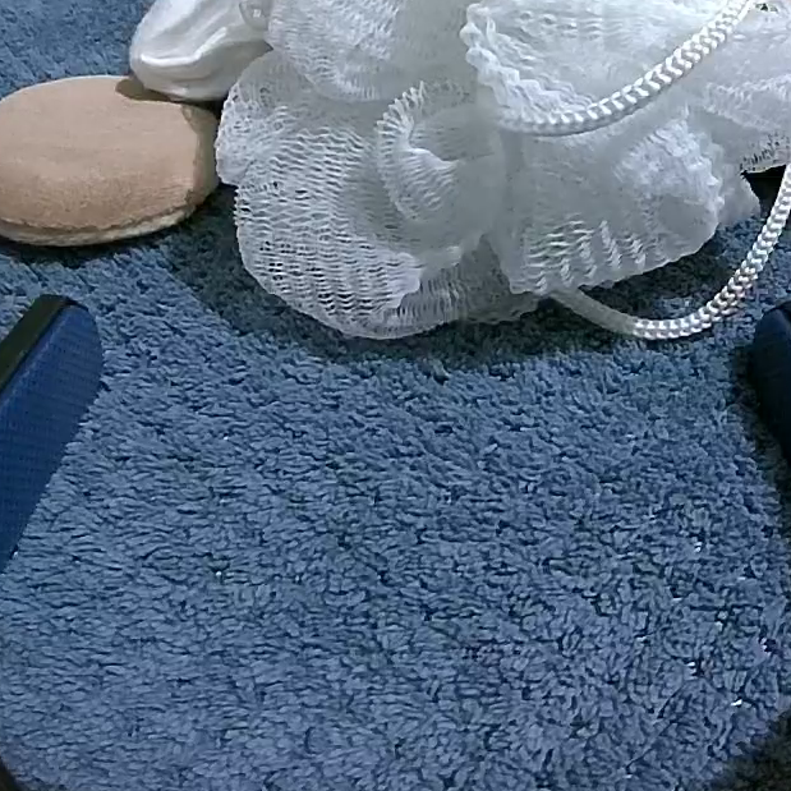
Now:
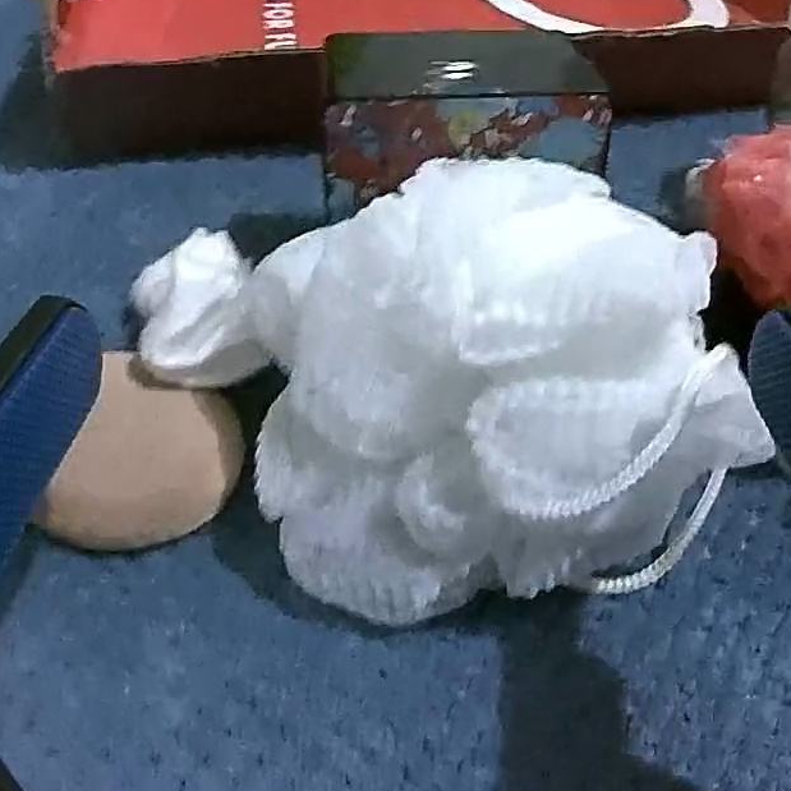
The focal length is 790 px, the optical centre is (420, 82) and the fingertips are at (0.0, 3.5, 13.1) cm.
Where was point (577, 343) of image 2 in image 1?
out of view
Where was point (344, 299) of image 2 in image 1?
out of view
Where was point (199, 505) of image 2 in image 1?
[158, 200]
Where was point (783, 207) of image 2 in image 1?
out of view
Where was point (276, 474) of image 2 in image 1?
[241, 124]
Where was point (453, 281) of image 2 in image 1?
out of view
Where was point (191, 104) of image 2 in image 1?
out of view
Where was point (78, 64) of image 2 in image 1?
out of view
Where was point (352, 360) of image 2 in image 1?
out of view
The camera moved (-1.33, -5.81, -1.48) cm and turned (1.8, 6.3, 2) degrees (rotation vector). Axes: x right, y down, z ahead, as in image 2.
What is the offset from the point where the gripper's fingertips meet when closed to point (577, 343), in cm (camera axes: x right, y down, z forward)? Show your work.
Same point in image 1: out of view, so can't triangulate
Depth ≈ 11.6 cm
Right of the camera ≈ 2.4 cm
Down from the camera ≈ 4.1 cm
Offset = (right, down, depth) - fingertips = (2.4, 4.1, 11.6) - (0.0, 3.5, 13.1) = (2.4, 0.6, -1.5) cm
Is that point where the fingertips would close? maybe
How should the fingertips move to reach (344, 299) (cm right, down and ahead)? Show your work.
Same point in image 1: out of view, so can't triangulate
Depth ≈ 13.1 cm
Right of the camera = (x - centre x) × depth / focal length = (344 - 420) × 13.1 / 790 = -1.3 cm
Down from the camera = (y - centre y) × depth / focal length = (299 - 82) × 13.1 / 790 = 3.6 cm
Offset = (right, down, depth) - fingertips = (-1.3, 3.6, 13.1) - (0.0, 3.5, 13.1) = (-1.3, 0.1, 0.0) cm
Is that point where the fingertips would close? yes
